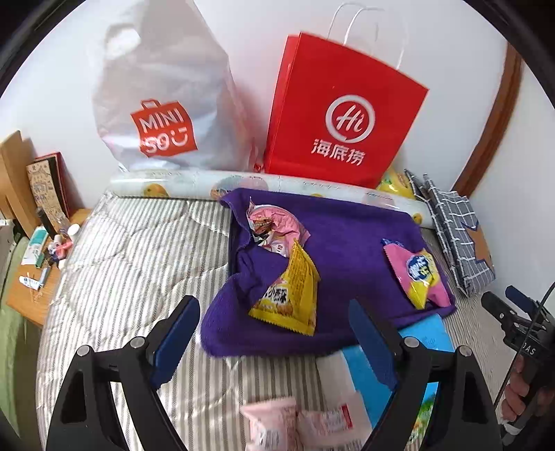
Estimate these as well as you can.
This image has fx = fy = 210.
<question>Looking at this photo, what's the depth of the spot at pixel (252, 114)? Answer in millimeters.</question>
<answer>372 millimeters</answer>
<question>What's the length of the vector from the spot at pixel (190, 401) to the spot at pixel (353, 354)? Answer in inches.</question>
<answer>6.1 inches</answer>
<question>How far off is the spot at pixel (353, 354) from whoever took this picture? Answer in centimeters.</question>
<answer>15.2 centimeters</answer>
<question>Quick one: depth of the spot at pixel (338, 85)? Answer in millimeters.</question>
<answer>241 millimeters</answer>
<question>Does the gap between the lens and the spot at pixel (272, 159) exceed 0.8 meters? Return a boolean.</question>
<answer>False</answer>
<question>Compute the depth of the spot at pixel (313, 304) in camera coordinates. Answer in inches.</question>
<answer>7.5 inches</answer>
